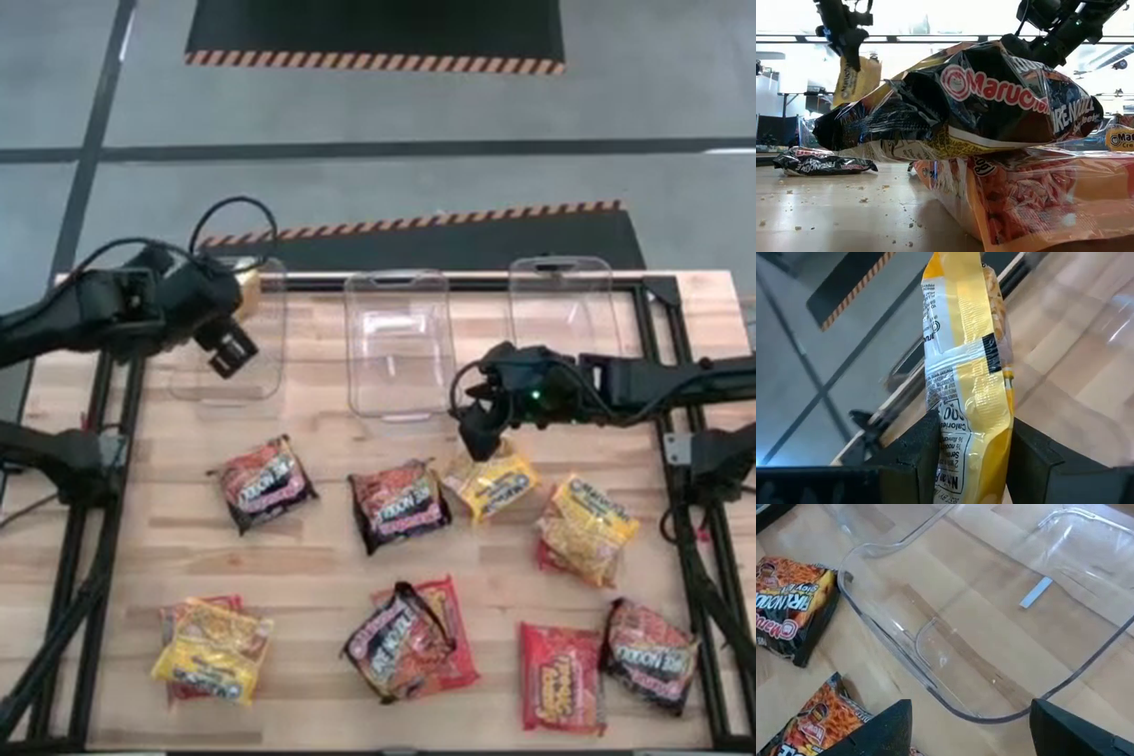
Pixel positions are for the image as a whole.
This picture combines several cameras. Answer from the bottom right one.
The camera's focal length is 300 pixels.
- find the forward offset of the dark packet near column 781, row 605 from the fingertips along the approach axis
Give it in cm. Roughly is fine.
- 23 cm
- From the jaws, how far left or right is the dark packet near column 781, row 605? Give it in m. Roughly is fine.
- Left 0.20 m
